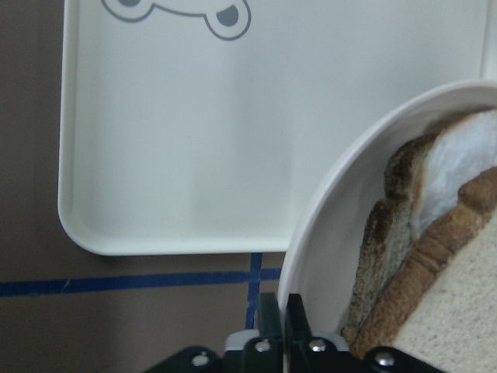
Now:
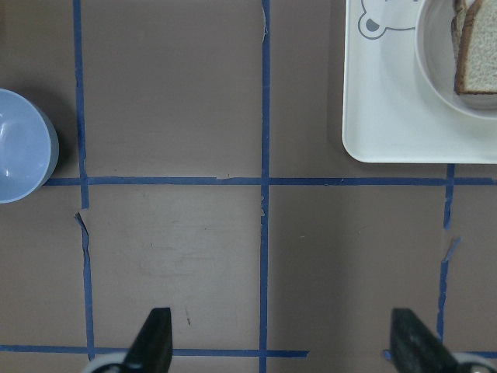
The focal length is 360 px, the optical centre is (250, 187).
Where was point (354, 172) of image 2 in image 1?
[91, 269]
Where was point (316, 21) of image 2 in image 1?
out of view
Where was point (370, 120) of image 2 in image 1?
[122, 174]
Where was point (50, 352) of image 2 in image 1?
out of view
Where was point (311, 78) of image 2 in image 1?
out of view
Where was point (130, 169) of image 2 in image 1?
out of view
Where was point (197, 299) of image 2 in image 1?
out of view
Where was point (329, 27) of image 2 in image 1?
out of view
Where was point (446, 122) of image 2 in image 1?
[253, 183]
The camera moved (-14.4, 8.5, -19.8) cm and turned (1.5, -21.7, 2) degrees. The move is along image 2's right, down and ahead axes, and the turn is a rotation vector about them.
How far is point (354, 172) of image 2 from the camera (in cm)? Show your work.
Same point in image 1: (91, 269)
Lens distortion: small
With the camera's turn undone = (91, 269) rotated by (-1.5, 21.7, -2) degrees = (239, 275)
Parallax in x = 239 - 354 = -115 px
Pixels from centre = 239 - 250 = -11 px
Depth = (focal length × move right - pixels from centre × move ahead) / parallax = (360 × (-14.4) - (-11) × (-19.8)) / (-115) = (-5184 - 217.8) / (-115) = -5401.8 / (-115) = 47.0 cm
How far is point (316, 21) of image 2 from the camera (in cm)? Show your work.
Same point in image 1: out of view, so can't triangulate
Estimated depth ≈ 45.3 cm
